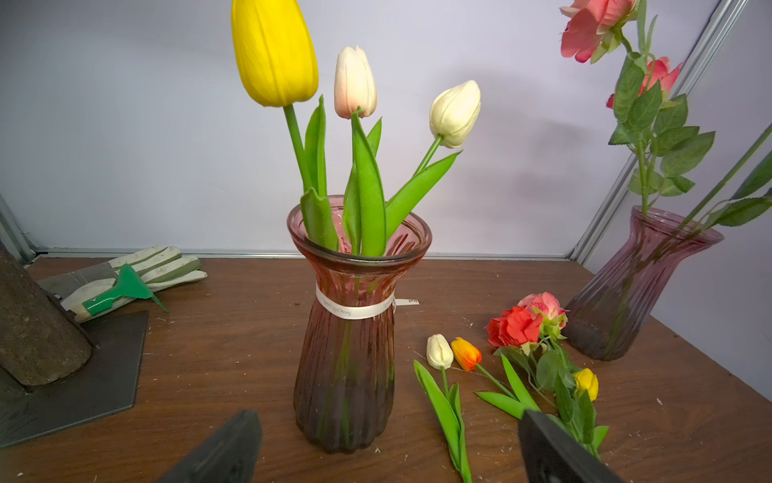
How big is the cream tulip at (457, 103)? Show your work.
Real size ≈ 4.4 cm
Edges: (443, 136), (468, 80)
Size in pixels = sqrt((468 - 443)^2 + (136 - 80)^2) = 61 px
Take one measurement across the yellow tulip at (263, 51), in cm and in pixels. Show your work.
Real size ≈ 3.3 cm
Edges: (235, 56), (312, 44)
Size in pixels = sqrt((312 - 235)^2 + (56 - 44)^2) = 78 px
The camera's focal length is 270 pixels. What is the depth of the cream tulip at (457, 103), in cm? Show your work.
Depth = focal length * real size / size in pixels = 270 * 4.4 / 61 = 19.5 cm
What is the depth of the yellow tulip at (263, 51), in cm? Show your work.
Depth = focal length * real size / size in pixels = 270 * 3.3 / 78 = 11.4 cm
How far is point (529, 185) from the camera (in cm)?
60.8
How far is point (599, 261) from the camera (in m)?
0.709
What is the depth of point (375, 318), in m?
0.200
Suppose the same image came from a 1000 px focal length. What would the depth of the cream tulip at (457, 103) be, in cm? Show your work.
Depth = focal length * real size / size in pixels = 1000 * 4.4 / 61 = 72.1 cm
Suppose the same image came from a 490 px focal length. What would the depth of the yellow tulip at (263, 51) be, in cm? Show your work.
Depth = focal length * real size / size in pixels = 490 * 3.3 / 78 = 20.7 cm
